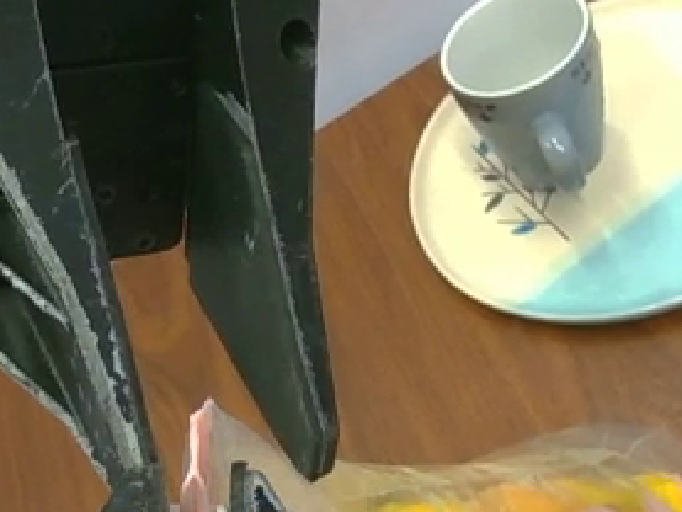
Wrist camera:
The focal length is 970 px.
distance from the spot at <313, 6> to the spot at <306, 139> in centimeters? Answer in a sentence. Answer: The spot at <313, 6> and the spot at <306, 139> sit about 2.5 cm from each other.
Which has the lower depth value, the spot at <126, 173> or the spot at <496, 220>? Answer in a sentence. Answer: Between the spot at <496, 220> and the spot at <126, 173>, the nearer to the camera turns out to be the spot at <126, 173>.
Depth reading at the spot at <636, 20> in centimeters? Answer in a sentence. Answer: The spot at <636, 20> is at a depth of 57.6 cm.
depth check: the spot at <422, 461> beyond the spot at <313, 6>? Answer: Yes.
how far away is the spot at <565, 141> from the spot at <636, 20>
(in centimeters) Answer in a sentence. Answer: A string stretched from the spot at <636, 20> to the spot at <565, 141> would measure 15.5 cm.
